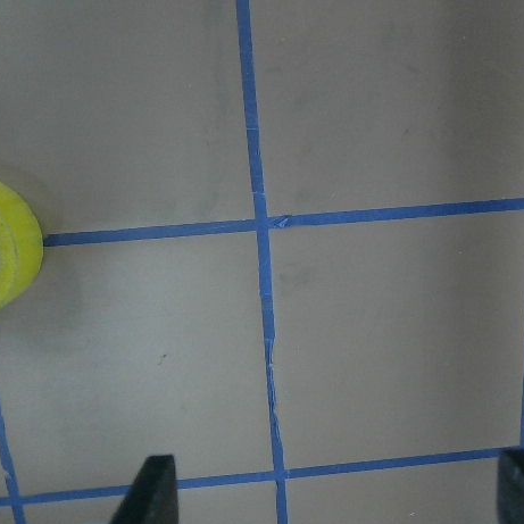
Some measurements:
To get the tool pointing straight at the tape located at (0, 210), which way do I go and by how much? Answer in a sentence.
Answer: The lateral and vertical move bringing the gripper in line with the tape located at (0, 210) is 226 mm to the left and 78 mm up.
Forward gap along the gripper's axis between gripper tips and the tape located at (0, 210)? Answer in a sentence.
Answer: Moving straight along its axis, the tool tip reaches the level of the tape located at (0, 210) after 232 mm.
